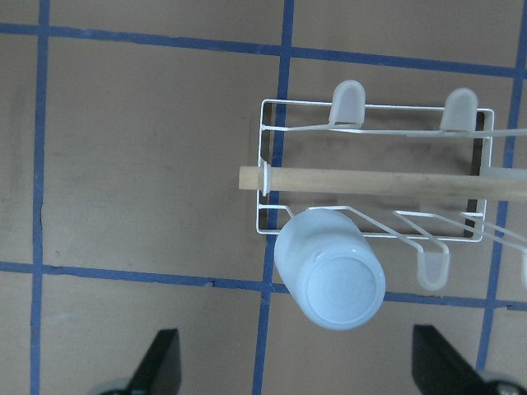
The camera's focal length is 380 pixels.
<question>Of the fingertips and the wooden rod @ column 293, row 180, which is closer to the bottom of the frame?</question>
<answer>the fingertips</answer>
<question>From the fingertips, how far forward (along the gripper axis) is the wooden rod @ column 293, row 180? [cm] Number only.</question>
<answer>6.2</answer>
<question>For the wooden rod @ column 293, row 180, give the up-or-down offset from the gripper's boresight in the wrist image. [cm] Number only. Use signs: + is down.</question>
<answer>-6.1</answer>
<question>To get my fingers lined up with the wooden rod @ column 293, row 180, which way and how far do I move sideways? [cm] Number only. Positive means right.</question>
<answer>0.4</answer>
